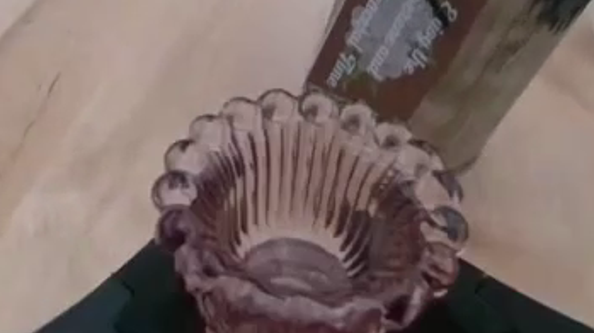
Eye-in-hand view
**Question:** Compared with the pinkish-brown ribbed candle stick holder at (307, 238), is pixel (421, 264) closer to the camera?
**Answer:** yes

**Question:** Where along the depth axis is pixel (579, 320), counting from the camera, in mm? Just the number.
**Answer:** 196

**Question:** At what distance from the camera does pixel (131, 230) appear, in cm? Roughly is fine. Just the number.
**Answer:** 17

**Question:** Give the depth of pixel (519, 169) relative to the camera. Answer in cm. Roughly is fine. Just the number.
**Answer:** 24

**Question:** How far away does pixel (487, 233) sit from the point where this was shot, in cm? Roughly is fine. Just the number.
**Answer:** 21

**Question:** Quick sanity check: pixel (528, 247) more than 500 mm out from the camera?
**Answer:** no

